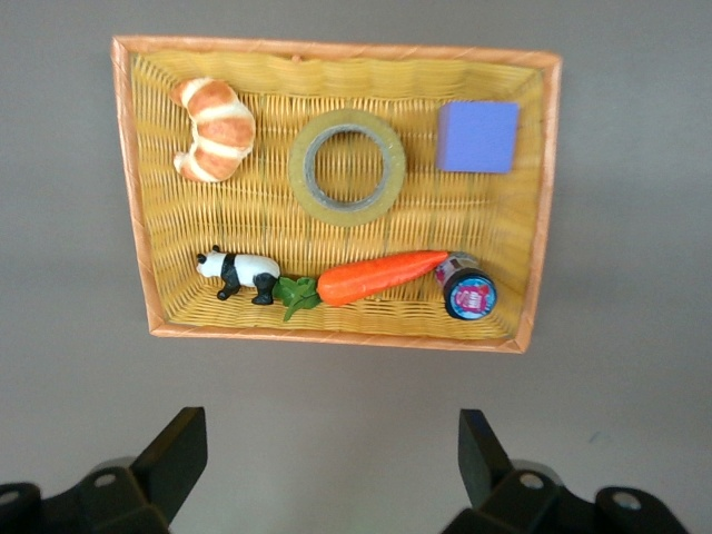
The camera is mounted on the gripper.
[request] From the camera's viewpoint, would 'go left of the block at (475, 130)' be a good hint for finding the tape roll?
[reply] yes
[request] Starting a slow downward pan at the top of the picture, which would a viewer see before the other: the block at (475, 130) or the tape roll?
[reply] the block
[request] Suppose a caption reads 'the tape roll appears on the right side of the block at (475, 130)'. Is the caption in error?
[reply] yes
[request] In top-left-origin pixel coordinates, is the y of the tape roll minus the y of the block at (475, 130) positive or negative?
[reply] positive
